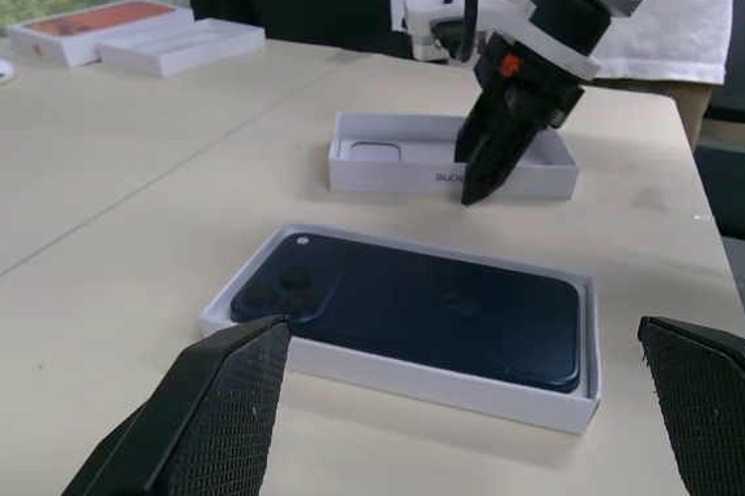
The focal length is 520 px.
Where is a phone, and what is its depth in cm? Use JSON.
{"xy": [423, 309], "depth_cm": 23.6}
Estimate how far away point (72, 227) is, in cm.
29.2
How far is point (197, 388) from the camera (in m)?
0.068
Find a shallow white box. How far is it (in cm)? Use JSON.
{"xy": [166, 51], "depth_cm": 53.6}
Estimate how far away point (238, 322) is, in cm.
22.5
